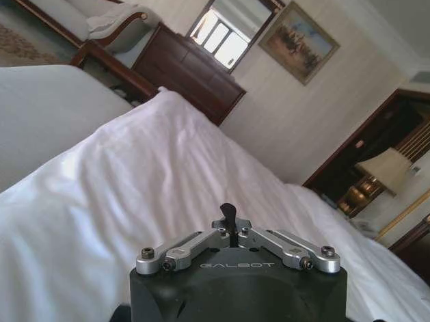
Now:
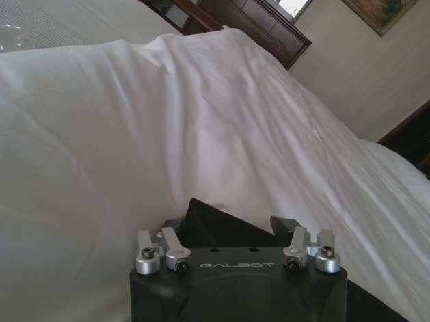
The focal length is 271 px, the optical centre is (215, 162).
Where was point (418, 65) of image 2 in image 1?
[335, 110]
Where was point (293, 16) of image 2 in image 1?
[229, 67]
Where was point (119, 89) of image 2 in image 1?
[28, 262]
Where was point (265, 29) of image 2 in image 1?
[204, 79]
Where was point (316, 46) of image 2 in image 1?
[250, 94]
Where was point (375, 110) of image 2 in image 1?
[306, 148]
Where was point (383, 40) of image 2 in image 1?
[306, 89]
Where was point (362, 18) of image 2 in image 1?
[288, 70]
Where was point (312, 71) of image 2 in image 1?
[250, 114]
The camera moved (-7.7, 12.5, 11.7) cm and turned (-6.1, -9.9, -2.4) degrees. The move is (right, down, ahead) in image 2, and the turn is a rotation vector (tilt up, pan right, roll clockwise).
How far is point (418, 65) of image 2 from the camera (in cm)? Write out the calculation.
Same point in image 1: (335, 110)
Lens distortion: small
Without the rotation = (335, 110) rotated by (6.1, 9.9, 2.4) degrees = (404, 79)
Disparity in x = 404 - 418 = -14 px
Pixels from centre = 404 - 215 = 189 px
Depth = (focal length · move right - pixels from centre · move ahead) / disparity = (271 · (-7.7) - 189 · 11.7) / (-14) = (-2086.7 - 2211.3) / (-14) = -4298 / (-14) = 307.0 cm
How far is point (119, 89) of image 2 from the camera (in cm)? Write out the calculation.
Same point in image 1: (28, 262)
Lens distortion: small
Without the rotation = (28, 262) rotated by (6.1, 9.9, 2.4) degrees = (92, 217)
Disparity in y = 217 - 89 = 128 px
Pixels from centre = 217 - 162 = 55 px
Depth = (focal length · move down - pixels from centre · move ahead) / disparity = (271 · 12.5 - 55 · 11.7) / 128 = (3387.5 - 643.5) / 128 = 2744 / 128 = 21.4 cm
